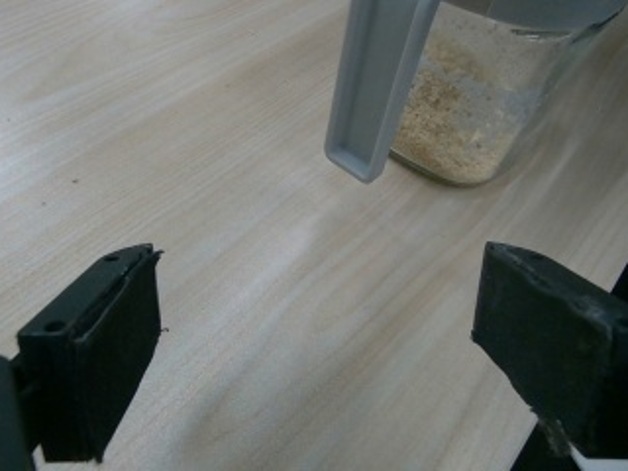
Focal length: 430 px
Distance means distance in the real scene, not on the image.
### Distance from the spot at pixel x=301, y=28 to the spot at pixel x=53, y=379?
Roughly 23.8 cm

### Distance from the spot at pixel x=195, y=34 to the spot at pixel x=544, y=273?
Roughly 22.8 cm

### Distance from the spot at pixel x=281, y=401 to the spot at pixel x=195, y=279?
Roughly 5.2 cm

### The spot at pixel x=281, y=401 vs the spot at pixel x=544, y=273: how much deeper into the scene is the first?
Roughly 4.7 cm

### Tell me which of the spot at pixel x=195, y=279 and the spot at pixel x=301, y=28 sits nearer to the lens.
The spot at pixel x=195, y=279

